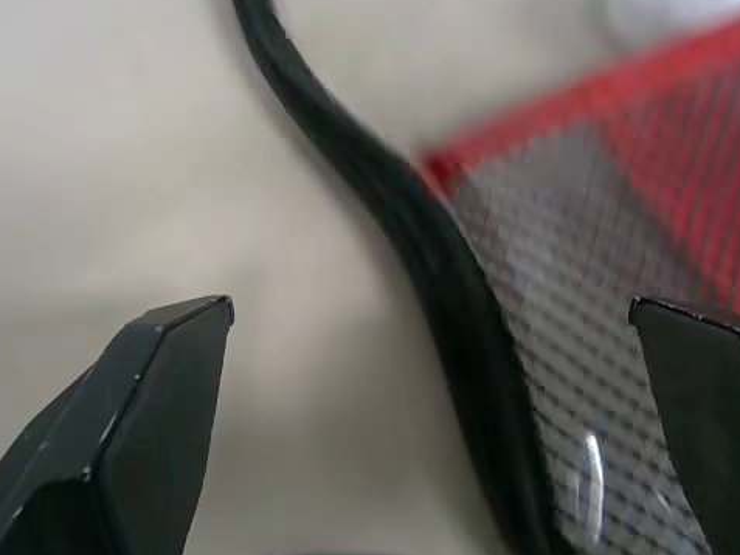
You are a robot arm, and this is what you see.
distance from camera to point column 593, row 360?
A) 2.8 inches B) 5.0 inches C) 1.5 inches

B)

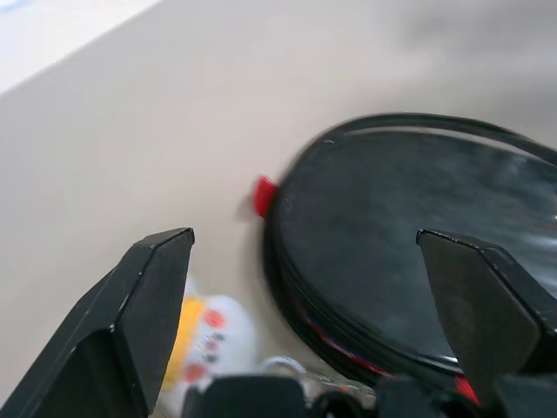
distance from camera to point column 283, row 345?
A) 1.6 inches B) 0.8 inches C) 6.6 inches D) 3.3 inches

C)

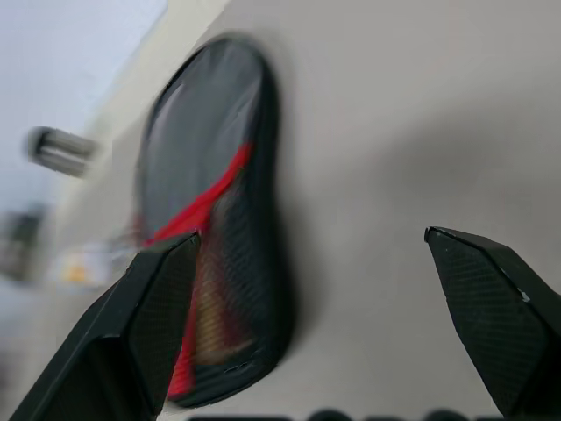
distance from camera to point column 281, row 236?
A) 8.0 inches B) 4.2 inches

A)

